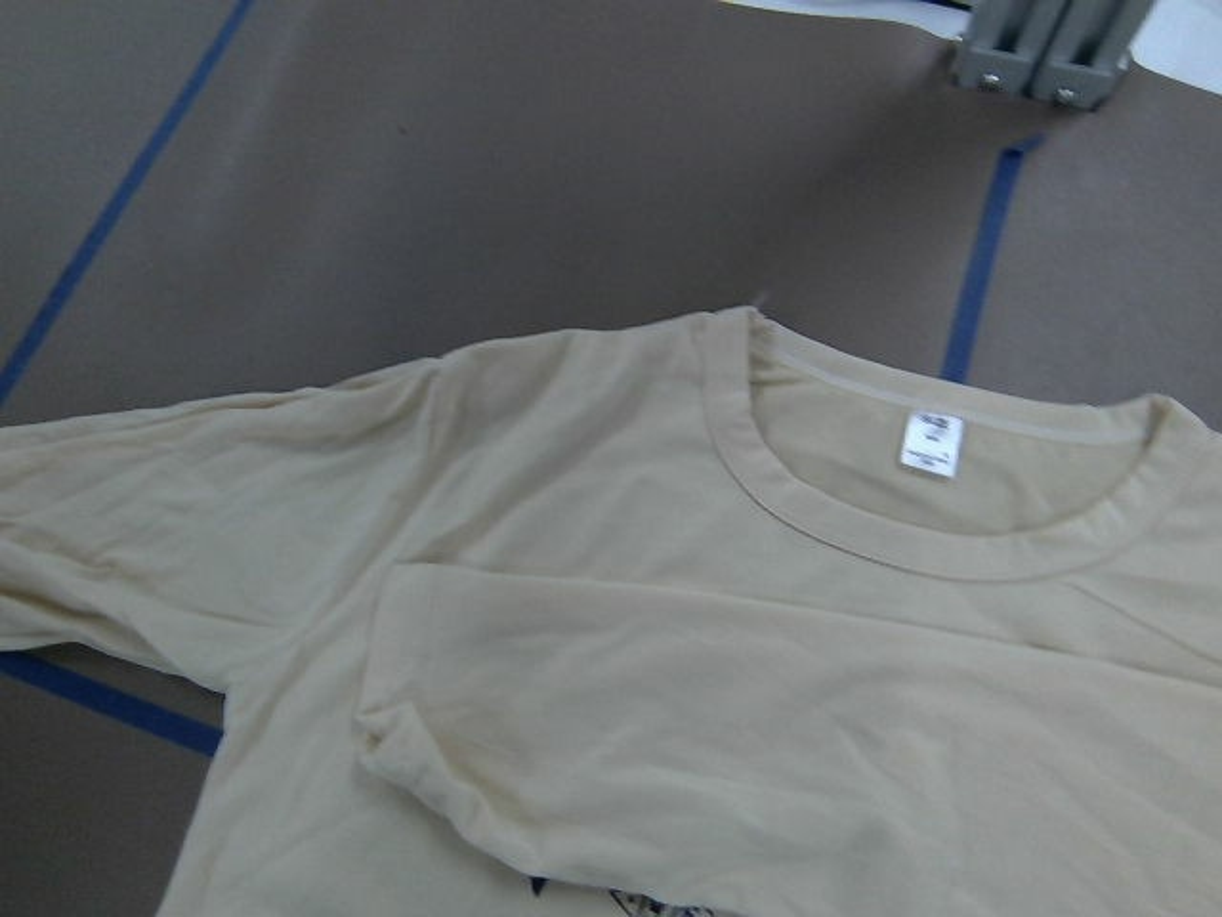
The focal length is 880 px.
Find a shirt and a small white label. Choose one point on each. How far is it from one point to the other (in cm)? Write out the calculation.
Shirt: at (587, 610), depth ~ 33.7 cm
Small white label: at (936, 434), depth ~ 35.0 cm
Difference across the image ~ 15.4 cm
Depth difference = 35.0 - 33.7 = 1.3 cm
Total distance = sqrt(difference across the image**2 + depth difference**2) = sqrt(15.4**2 + 1.3**2) = 15.5 cm
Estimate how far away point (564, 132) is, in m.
0.420
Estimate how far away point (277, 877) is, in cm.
31.2
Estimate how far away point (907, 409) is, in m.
0.355
